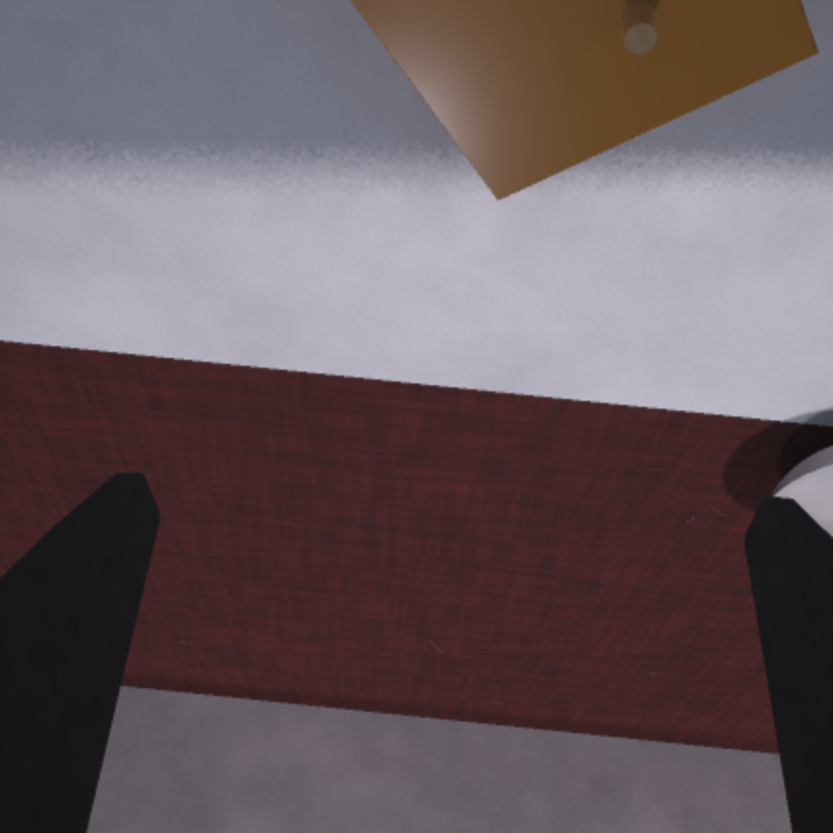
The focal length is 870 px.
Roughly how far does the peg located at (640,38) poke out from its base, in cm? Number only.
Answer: 1.0
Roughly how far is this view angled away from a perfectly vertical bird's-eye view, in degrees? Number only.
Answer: 53
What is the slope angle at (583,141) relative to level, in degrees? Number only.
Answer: 0
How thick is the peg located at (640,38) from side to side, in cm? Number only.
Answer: 0.7
